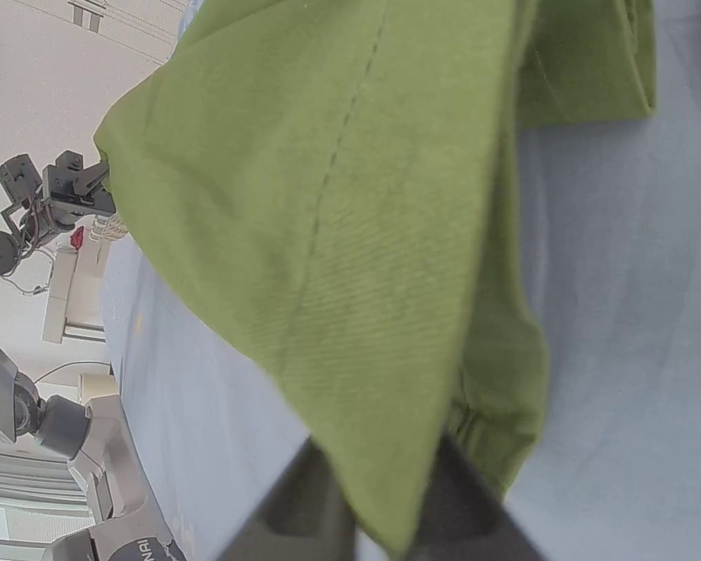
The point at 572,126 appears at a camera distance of 8.2 cm.
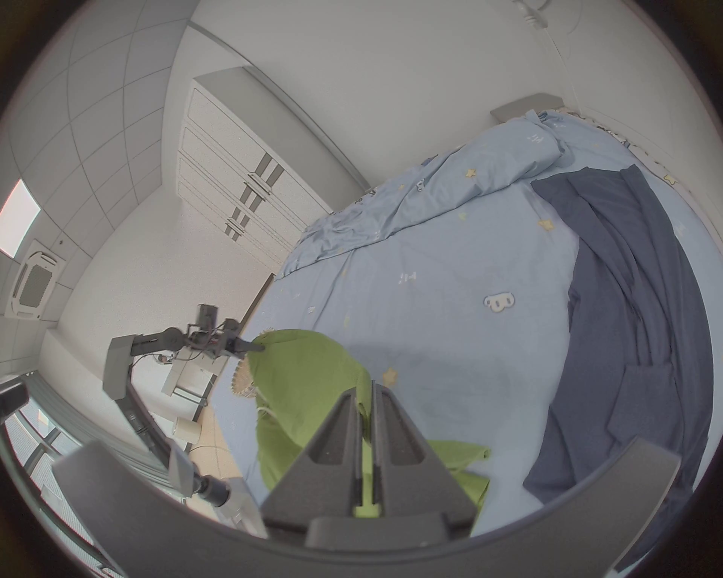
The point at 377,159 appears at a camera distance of 141.8 cm.
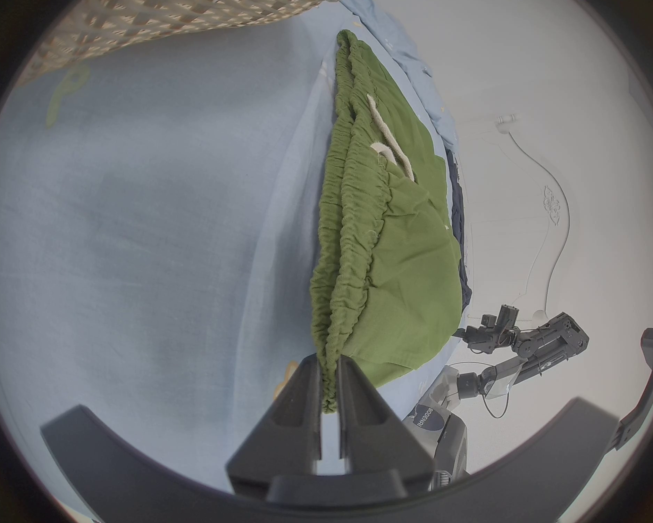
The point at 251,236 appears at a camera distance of 8.2 cm.
